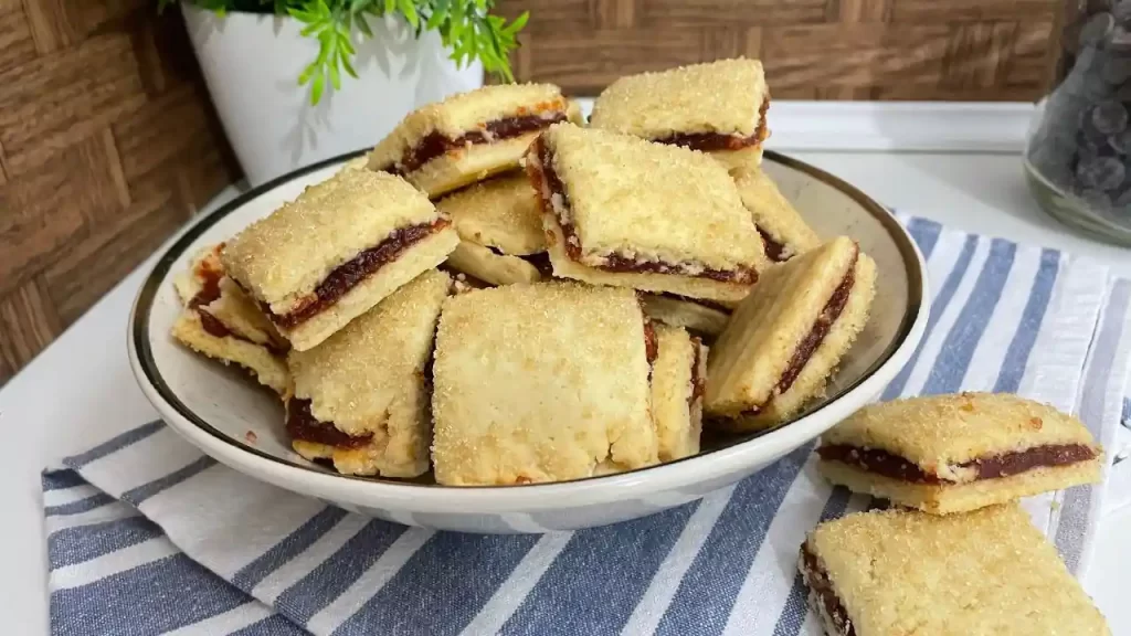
> What is the direct line distance between the sandwich cookie located at <943, 576> and the stack of cookies located at <540, 286> in millimetres? Leave out the unit.
107
> Which is closer to the camera if you compare the reddish brown jam layer located at <980, 464> and the surface at <992, 358>?
reddish brown jam layer located at <980, 464>
> From where the camera stands, is the surface at <1114, 115> or the jam-filled cookie located at <959, 452> closer?
jam-filled cookie located at <959, 452>
> Can you measure the reddish brown jam layer located at <980, 464> to the jam-filled cookie located at <959, 452> in millimetres? Leave out the unit.
6
